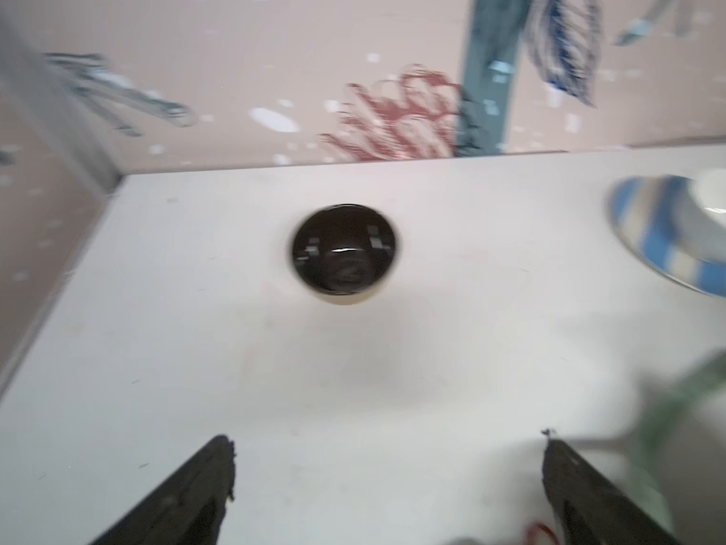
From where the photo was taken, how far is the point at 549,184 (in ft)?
1.487

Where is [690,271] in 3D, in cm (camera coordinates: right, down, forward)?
(39.0, -0.1, 34.6)

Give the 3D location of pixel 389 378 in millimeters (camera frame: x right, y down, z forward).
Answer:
(28, 98, 313)

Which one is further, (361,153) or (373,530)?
(361,153)

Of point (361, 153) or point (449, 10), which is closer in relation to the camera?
point (449, 10)

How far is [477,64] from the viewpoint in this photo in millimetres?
448

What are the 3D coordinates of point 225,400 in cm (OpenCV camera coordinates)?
(-12.7, 11.3, 31.5)

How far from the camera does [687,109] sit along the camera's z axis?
1.635ft

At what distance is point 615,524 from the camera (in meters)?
0.063

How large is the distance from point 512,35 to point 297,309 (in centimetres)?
44.7

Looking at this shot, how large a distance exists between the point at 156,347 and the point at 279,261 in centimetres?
14.9

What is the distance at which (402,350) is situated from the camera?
0.328 meters

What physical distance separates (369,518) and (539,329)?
235 millimetres

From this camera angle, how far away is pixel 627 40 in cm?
42.8

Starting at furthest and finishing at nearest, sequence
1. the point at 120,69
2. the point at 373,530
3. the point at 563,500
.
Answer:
1. the point at 120,69
2. the point at 373,530
3. the point at 563,500

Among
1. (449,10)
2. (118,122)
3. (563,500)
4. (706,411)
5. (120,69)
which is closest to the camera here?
(563,500)

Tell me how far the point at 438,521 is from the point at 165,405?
0.858 feet

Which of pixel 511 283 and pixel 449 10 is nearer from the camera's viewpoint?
pixel 511 283

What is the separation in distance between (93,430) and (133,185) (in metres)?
0.331

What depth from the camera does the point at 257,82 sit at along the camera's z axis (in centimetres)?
45.9

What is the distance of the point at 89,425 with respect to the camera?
0.313 metres

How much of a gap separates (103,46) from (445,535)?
617 mm

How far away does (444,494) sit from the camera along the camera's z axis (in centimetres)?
25.8
